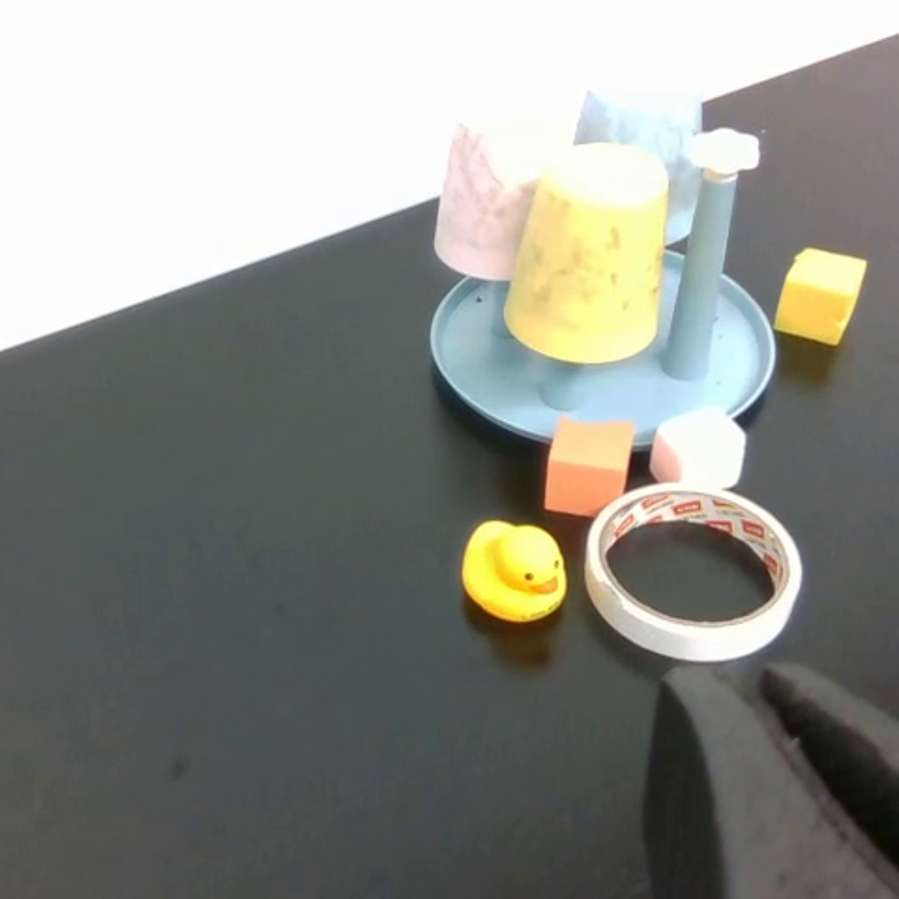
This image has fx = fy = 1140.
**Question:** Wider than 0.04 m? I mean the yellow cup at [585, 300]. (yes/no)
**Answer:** yes

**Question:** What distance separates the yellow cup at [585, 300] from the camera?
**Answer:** 59.5 cm

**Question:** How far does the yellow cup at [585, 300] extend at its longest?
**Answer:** 11.3 cm

